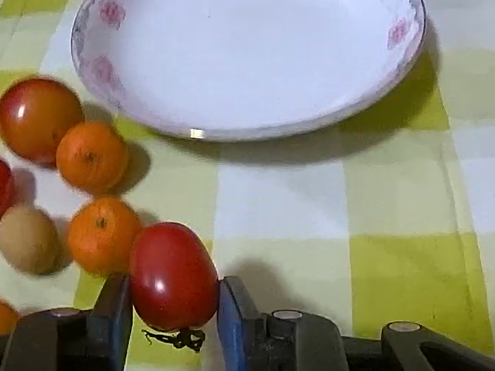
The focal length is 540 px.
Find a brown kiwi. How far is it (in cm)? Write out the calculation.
Pixel: (27, 240)
Endpoints: (28, 206), (28, 273)
Span in pixels = 273 - 206 = 67 px
Actual span ≈ 2.9 cm
Distance from the camera = focal length × actual span / span in pixels = 540 × 2.9 / 67 = 23.4 cm
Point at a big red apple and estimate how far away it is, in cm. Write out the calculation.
Pixel: (38, 117)
Endpoints: (13, 152), (60, 81)
Span in pixels = √((60 - 13)² + (152 - 81)²) = 85 px
Actual span ≈ 4.1 cm
Distance from the camera = focal length × actual span / span in pixels = 540 × 4.1 / 85 = 26.0 cm
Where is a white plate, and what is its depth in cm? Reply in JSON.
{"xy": [240, 51], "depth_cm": 28.5}
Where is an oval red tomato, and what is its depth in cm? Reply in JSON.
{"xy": [172, 269], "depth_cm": 14.1}
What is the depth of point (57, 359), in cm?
8.1
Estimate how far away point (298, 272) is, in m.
0.208
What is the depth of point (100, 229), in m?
0.212
